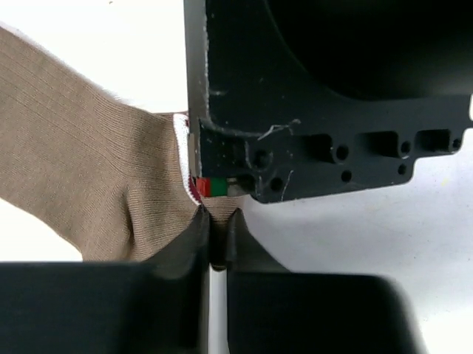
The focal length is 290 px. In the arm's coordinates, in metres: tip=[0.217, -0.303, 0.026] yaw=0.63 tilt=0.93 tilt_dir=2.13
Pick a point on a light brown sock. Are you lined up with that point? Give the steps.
Light brown sock: at (89, 161)
Going straight down, the gripper lands at: (222, 210)
Offset right in the image: about -0.076 m
Offset up in the image: about 0.027 m
Image right, in the arm's axes = (cos(yaw), sin(yaw)) = (cos(0.63), sin(0.63)) = (0.808, 0.589)
Image up, in the arm's axes = (-sin(yaw), cos(yaw)) = (-0.589, 0.808)
Move = offset right * image right + offset up * image up = -0.076 * (0.808, 0.589) + 0.027 * (-0.589, 0.808) = (-0.077, -0.023) m
Target = tip + move = (0.217, -0.303) + (-0.077, -0.023) = (0.140, -0.326) m
Length of the move = sqrt((-0.077)^2 + (-0.023)^2) = 0.080 m
Lined up (within 0.02 m)? 0.080 >= 0.02, so no
